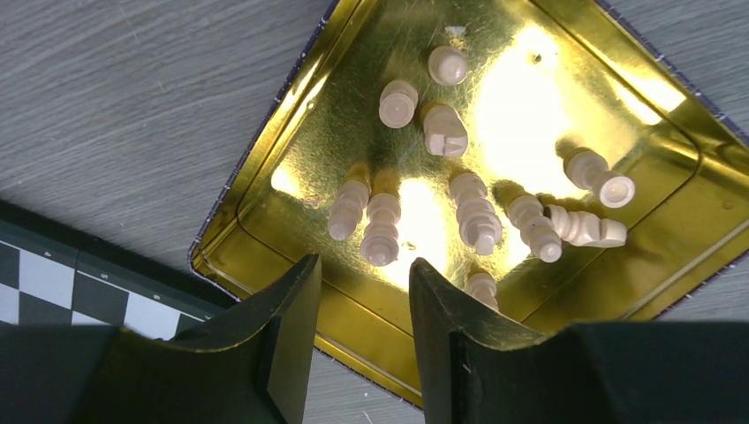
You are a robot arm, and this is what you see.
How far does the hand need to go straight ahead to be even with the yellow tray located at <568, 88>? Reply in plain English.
The forward offset of the yellow tray located at <568, 88> from the gripper's fingertips along the gripper's pointing direction is 6.7 cm.

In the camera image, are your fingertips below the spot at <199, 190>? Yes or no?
Yes.

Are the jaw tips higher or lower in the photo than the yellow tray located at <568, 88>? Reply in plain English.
The jaw tips are lower in the photo.

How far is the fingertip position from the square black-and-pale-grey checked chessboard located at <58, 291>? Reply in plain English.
Measured at the fingertips, my distance to the square black-and-pale-grey checked chessboard located at <58, 291> is 20.2 cm.

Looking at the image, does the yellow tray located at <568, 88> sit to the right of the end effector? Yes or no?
Yes.

